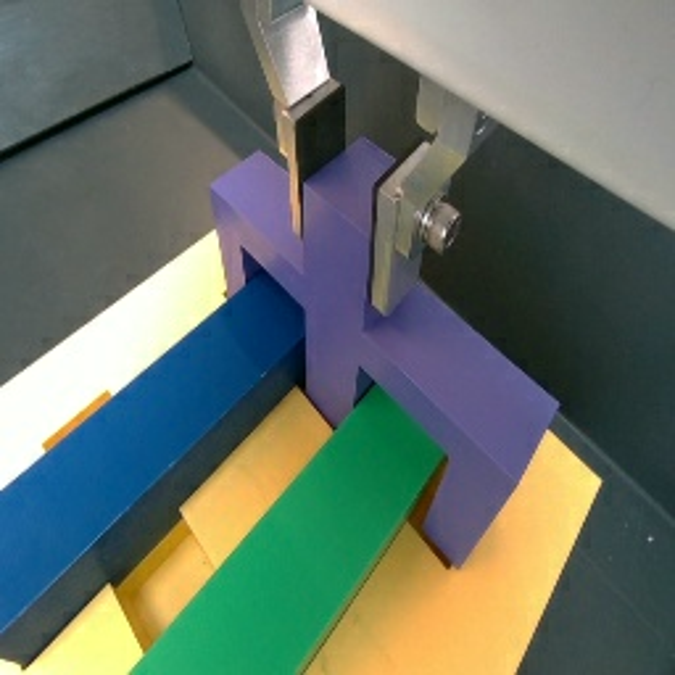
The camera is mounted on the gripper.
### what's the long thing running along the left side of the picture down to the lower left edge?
it's a long blue bar with a rectangular shape.

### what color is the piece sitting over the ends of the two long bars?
purple

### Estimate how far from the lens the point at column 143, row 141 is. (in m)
0.379

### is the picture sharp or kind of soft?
it's a bit soft and low-res, but the main shapes are still clear.

